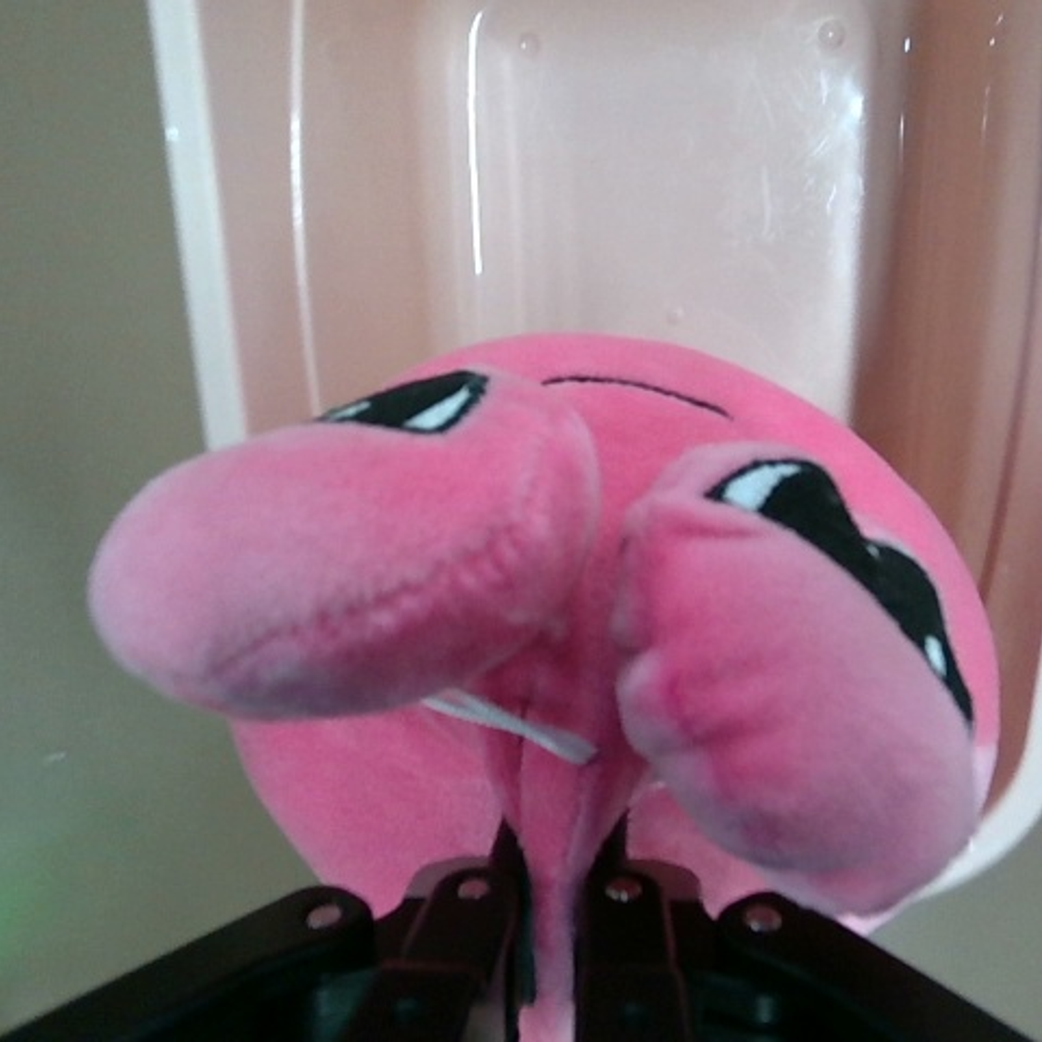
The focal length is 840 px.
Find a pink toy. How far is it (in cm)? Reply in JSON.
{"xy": [565, 585], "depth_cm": 10.9}
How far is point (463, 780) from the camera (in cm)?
12.8
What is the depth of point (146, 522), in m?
0.10
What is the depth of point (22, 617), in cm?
41.0
